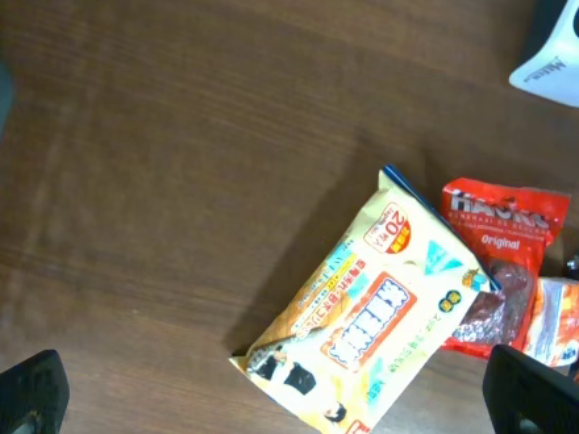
Q1. what is distance of the spot at (534, 180) to the camera
Measure in cm.
A1. Close to 40 centimeters.

Q2. Depth estimate for the spot at (241, 351), please. Measure in cm.
A2. About 37 centimeters from the camera.

Q3. Compute the depth of the spot at (509, 414) in camera coordinates. Measure in cm.
A3. The depth is 9 centimeters.

